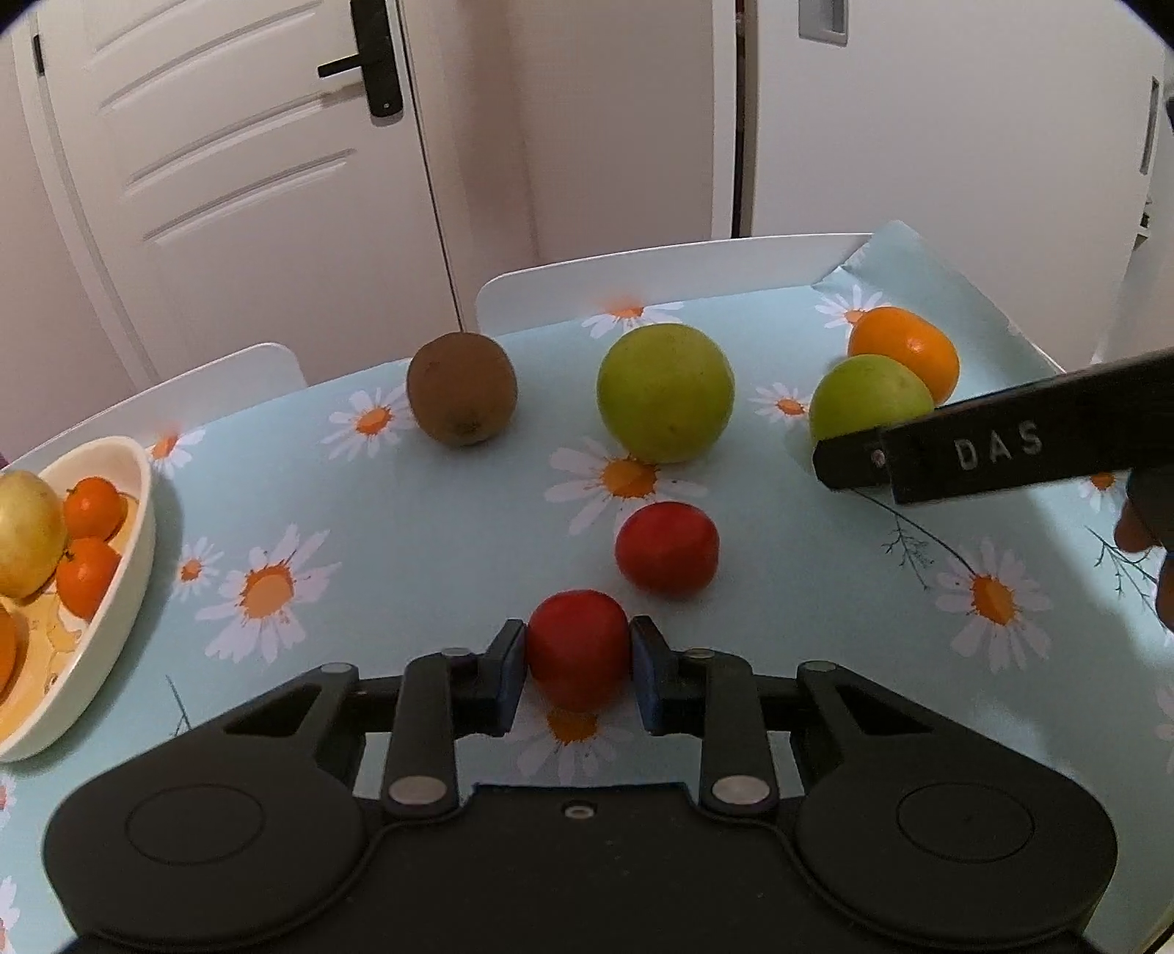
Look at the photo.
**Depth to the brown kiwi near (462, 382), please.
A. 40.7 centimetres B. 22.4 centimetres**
B.

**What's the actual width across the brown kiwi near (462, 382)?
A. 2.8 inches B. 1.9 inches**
B.

